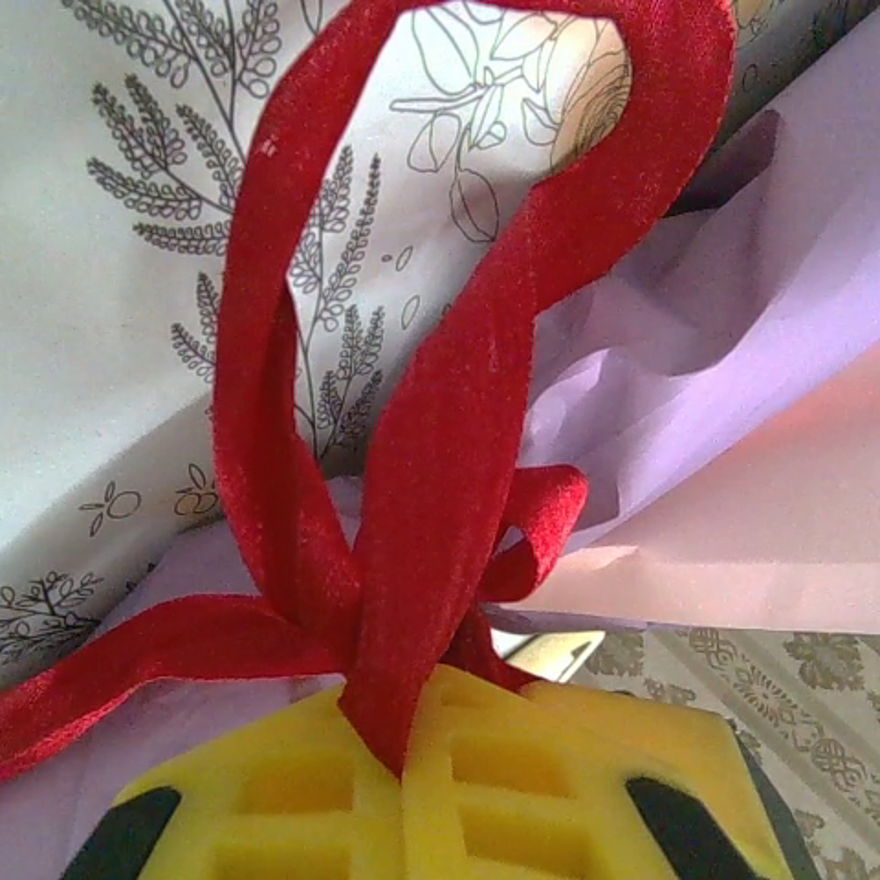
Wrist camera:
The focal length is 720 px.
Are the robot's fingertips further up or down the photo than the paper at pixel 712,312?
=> down
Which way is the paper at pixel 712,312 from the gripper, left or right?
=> right
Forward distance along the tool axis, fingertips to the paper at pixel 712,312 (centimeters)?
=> 3.7 cm
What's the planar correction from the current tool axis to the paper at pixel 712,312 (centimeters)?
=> right 4.7 cm and up 4.2 cm
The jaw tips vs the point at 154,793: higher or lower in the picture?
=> higher
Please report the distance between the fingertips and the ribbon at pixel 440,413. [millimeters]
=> 41 mm
